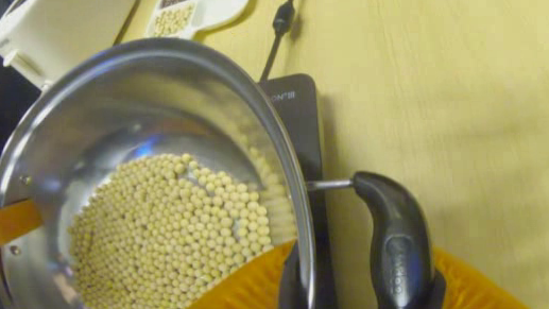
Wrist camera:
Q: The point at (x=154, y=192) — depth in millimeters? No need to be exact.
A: 251 millimetres
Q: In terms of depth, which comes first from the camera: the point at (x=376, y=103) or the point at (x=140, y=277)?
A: The point at (x=140, y=277)
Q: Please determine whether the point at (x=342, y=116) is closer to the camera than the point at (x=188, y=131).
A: No
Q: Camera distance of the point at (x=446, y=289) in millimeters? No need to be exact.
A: 98 millimetres
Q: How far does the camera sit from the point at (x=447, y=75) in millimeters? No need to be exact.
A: 261 millimetres
